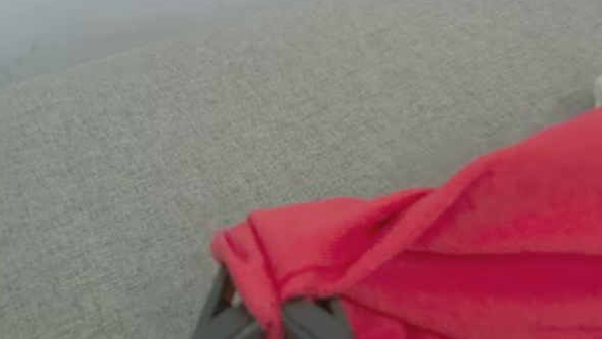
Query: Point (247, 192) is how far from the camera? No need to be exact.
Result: 19cm
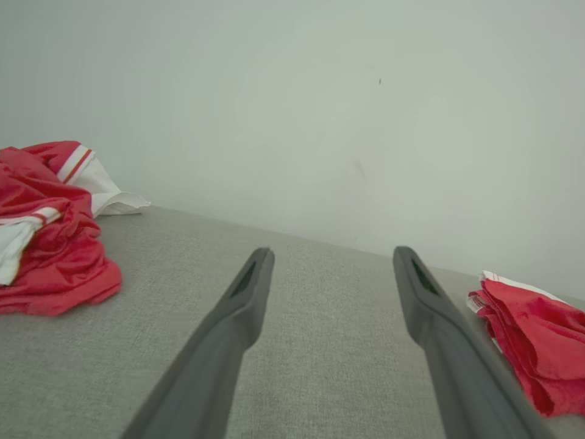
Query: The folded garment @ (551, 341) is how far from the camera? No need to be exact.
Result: 24cm
